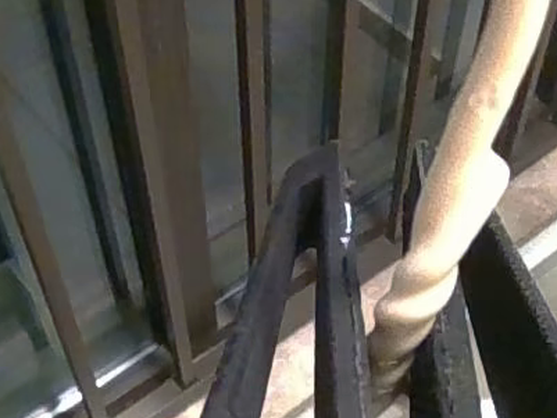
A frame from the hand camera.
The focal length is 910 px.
> Tell me how far into the scene point (139, 70) sits, measured from the camera. A rough figure will do.
80 centimeters
> distance point (143, 361) and point (139, 70)
A rough figure will do.
45 centimeters
> How far is point (117, 7) from me, looking through this camera? A rough figure will do.
76 centimeters
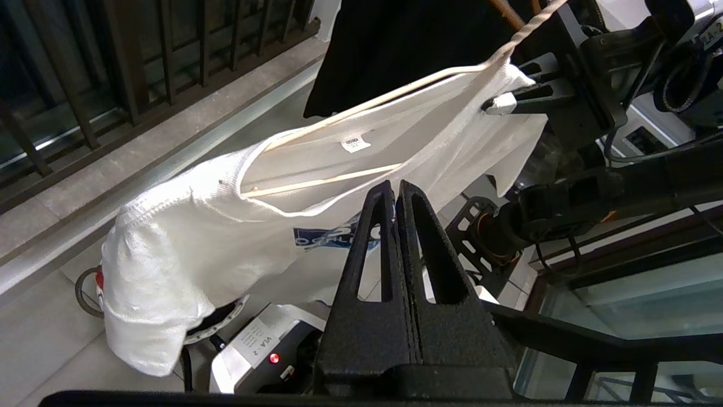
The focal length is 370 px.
> Tell me how far into the scene point (527, 329) sits, measured from the camera. A rough figure will do.
34 centimeters
> distance point (248, 133) and point (22, 374)
A rough figure will do.
94 centimeters
> How far is point (571, 214) from me, looking through this camera? A rough figure will do.
50 centimeters
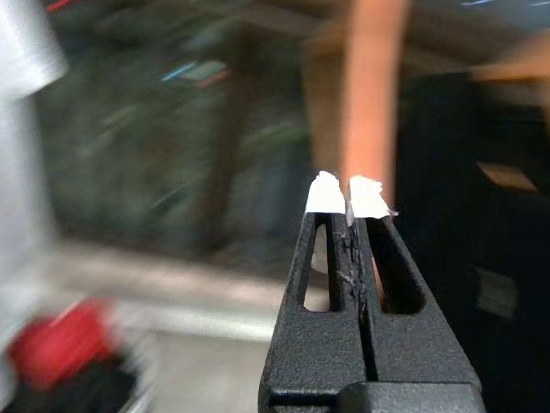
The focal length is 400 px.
> Tell me how far into the scene point (194, 376) sits, measured from the camera. A rough figure will do.
134 centimeters
> distance point (194, 376) and point (236, 314)
A rough figure will do.
24 centimeters
> How far is point (236, 314) from me, looking through this camera? A rough figure will do.
134 centimeters
